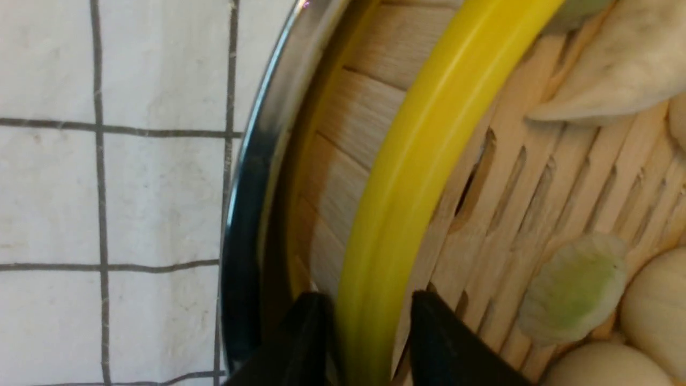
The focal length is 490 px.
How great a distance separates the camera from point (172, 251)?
0.551 feet

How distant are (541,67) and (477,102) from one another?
7.2cm

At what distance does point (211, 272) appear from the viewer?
175 mm

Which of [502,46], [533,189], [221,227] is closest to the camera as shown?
[502,46]

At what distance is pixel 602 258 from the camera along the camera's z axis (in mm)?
166

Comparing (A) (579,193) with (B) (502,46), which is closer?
(B) (502,46)

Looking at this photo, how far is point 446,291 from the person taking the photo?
0.495ft

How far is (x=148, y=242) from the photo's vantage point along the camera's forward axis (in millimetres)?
164

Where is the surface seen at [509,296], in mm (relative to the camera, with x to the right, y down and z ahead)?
(53, 32, 164)

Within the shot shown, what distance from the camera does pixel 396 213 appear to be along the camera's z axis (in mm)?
75

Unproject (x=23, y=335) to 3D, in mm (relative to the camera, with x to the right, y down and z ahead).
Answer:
(-111, 45, 164)

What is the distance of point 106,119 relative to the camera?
0.147m

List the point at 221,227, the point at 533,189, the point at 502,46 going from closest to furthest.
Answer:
the point at 502,46 → the point at 533,189 → the point at 221,227

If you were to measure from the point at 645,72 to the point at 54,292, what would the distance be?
0.615 feet

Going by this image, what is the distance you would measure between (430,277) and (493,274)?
0.97 inches

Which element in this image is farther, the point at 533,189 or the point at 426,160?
the point at 533,189

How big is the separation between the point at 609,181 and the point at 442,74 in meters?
0.116

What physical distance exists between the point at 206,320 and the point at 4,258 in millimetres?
68

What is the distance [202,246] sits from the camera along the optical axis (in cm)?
17.1

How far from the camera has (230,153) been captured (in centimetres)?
16.1

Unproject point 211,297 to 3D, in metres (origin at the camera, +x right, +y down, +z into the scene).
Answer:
(-0.052, 0.035, 0.179)

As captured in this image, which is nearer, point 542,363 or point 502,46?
point 502,46

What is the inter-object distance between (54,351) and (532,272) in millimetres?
166
